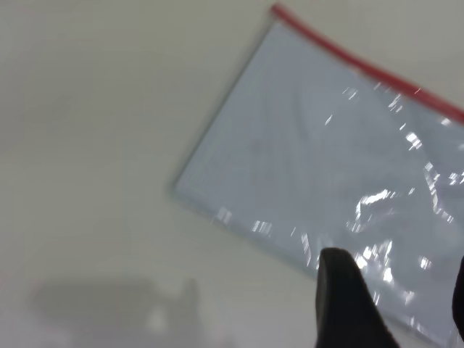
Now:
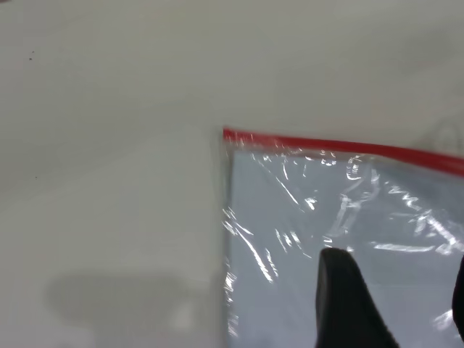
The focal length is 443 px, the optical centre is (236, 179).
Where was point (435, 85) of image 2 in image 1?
out of view
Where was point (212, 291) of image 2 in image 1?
[255, 215]
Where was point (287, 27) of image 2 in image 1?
[348, 19]
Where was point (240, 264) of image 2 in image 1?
[280, 200]
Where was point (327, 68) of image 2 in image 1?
[376, 57]
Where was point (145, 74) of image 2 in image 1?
[227, 36]
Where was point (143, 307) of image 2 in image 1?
[200, 215]
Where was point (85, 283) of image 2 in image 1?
[158, 188]
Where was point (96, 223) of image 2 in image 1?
[172, 144]
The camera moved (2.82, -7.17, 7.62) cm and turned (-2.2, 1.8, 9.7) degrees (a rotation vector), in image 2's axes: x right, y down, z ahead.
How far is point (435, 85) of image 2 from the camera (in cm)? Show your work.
Match in image 1: out of view, so can't triangulate
Depth by eye ~ 42.3 cm
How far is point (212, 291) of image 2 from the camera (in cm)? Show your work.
Match in image 1: (255, 215)
Lens distortion: small
Corrected for the turn = (255, 215) rotated by (2.2, -1.8, -9.7) degrees = (245, 195)
Parallax in y = 195 - 291 = -96 px
Pixels from centre = 195 - 179 = 16 px
Depth = (focal length * move down - pixels from centre * move ahead) / parallax = (443 * (-7.17) - 16 * 7.62) / (-96) = (-3176.31 - 121.92) / (-96) = -3298.23 / (-96) = 34.4 cm
